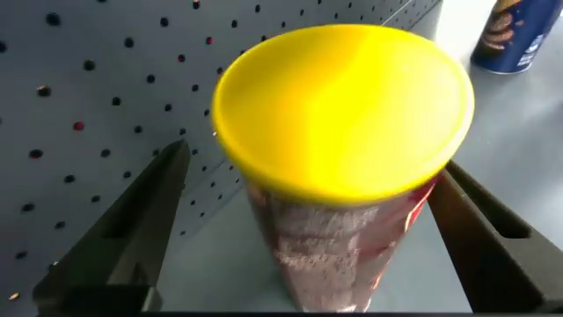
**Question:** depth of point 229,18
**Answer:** It's roughly 22.1 centimeters from the lens.

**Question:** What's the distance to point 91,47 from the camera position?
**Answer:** I'd say 16.2 centimeters.

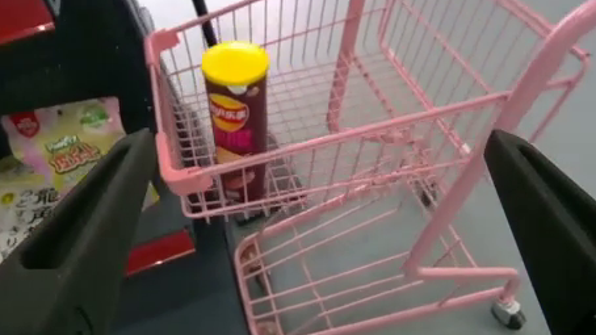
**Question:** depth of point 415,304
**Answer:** It's roughly 106.7 centimeters from the lens.

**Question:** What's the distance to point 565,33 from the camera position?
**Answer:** I'd say 40.1 centimeters.

